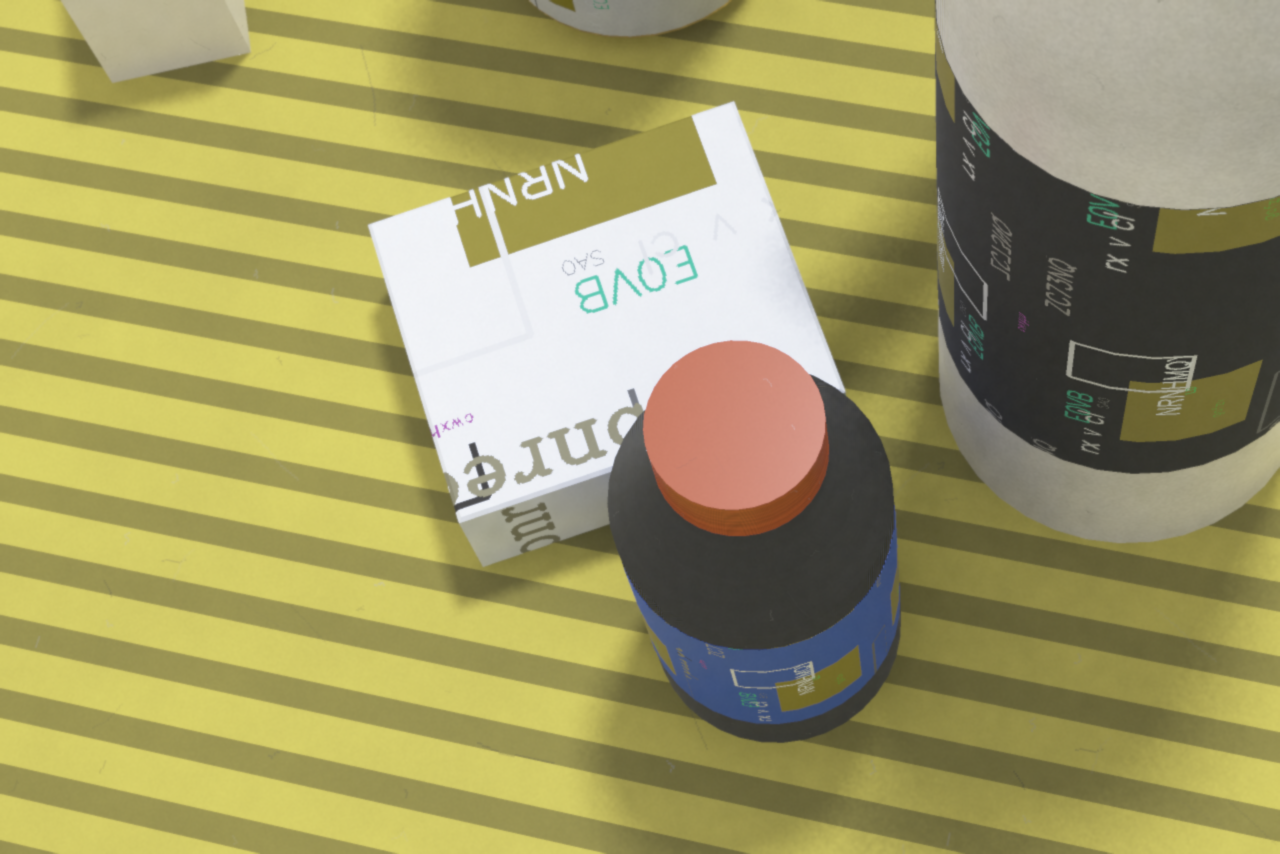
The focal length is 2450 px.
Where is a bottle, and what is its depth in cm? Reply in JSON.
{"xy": [760, 542], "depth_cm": 41.0}
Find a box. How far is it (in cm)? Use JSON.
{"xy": [583, 313], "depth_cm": 50.2}
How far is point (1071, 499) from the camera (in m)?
0.483
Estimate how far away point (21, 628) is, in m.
0.521
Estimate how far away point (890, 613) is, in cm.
46.6
